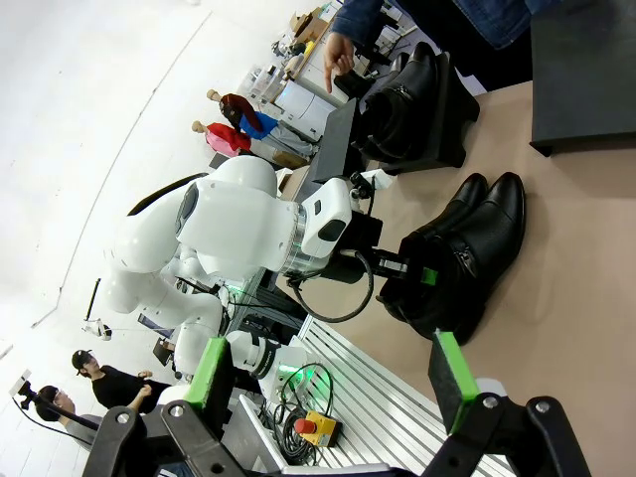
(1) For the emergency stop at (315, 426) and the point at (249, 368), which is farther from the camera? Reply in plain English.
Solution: The point at (249, 368).
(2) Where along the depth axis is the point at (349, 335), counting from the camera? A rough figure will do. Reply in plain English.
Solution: Looks like 29 inches.
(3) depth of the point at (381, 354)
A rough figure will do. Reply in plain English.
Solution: The depth is 24 inches.
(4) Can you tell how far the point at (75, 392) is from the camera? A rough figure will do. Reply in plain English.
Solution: The depth is 113 inches.
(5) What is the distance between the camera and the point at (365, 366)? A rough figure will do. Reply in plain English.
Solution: About 34 inches.
